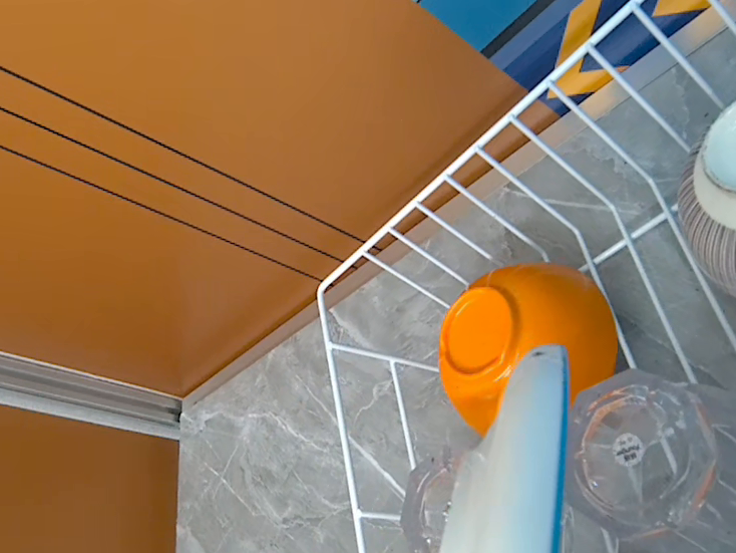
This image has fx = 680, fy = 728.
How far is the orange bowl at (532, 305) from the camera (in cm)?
38.7
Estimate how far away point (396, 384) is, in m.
0.543
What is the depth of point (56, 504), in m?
0.802
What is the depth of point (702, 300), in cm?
38.6
